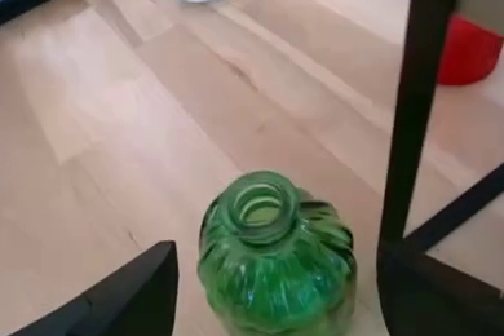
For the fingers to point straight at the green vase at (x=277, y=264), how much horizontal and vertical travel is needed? Right by 0.3 in, down by 0.8 in.
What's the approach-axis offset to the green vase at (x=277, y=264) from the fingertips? 1.4 in.
